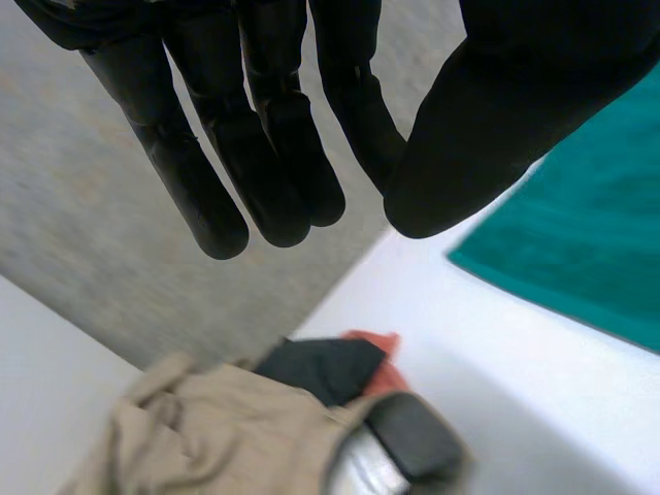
1. Checking: how far is the surface at 593,325 from the surface at 31,113 (cm)?
72.0
2. delta depth the surface at 31,113 vs the surface at 539,179 (cm)?
10.4
3. Roughly how far is the surface at 413,309 from the surface at 539,179 in the actual scene (cm)?
21.0
4. Please tell me the depth of the surface at 126,229 as seen from the camera. (in cm)
62.8
5. Find the depth of the surface at 593,325. (in cm)
29.1
6. What distance separates the surface at 388,102 from the surface at 126,229 (cm)?
47.9
7. Estimate depth: the surface at 388,102. (in cm)
69.8
8. Give the depth of the surface at 60,320 relative to the camera. (in cm)
60.3
